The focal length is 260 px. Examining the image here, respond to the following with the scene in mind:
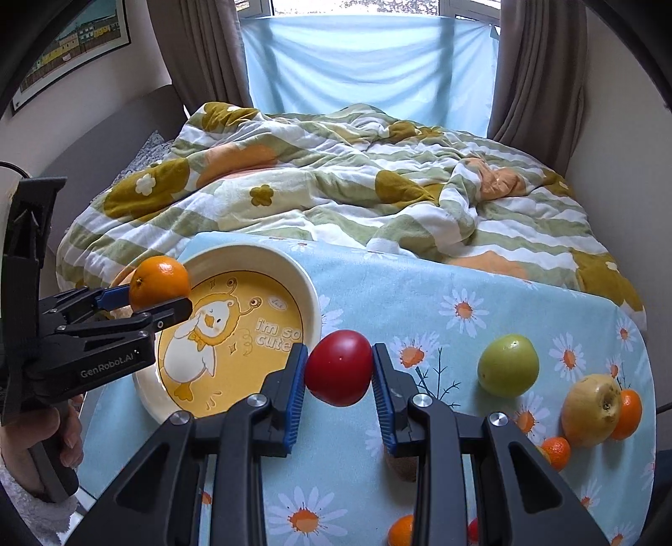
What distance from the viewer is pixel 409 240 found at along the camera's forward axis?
1.474 ft

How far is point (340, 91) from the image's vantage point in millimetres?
1086

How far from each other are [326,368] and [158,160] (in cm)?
124.0

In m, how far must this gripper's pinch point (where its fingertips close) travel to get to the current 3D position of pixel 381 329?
0.11

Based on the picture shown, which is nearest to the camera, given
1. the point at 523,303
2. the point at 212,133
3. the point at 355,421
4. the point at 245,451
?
the point at 245,451

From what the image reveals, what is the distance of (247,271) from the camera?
10.78 inches

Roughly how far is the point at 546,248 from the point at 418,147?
568 mm

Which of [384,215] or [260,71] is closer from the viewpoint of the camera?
[384,215]

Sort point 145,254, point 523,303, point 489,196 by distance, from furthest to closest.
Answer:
point 489,196 > point 145,254 > point 523,303

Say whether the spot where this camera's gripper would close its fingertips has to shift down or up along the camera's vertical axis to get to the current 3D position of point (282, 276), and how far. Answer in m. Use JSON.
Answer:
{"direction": "up", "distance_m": 0.047}

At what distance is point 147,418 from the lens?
0.615 ft

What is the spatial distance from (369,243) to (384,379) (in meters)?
0.40

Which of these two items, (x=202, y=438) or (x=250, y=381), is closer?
(x=202, y=438)

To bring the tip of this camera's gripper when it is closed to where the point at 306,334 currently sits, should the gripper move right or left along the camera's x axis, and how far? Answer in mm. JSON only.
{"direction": "left", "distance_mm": 27}

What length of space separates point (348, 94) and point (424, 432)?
1.48 m

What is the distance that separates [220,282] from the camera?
0.889 ft

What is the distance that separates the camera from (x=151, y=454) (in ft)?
0.15

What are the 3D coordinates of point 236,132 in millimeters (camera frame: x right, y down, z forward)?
(-356, -550, 743)

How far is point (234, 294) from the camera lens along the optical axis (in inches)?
10.29

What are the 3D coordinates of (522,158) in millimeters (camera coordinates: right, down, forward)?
(780, -540, 776)

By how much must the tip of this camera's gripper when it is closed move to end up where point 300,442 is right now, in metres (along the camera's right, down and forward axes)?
(-0.030, 0.090, 0.053)

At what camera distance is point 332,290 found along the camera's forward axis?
26.6 centimetres

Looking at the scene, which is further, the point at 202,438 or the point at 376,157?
the point at 376,157

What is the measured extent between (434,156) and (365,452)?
875 millimetres

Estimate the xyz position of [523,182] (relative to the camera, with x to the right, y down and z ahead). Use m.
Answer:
(0.610, -0.345, 0.631)

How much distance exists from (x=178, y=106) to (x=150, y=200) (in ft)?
3.02

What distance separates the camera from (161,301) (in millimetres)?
160
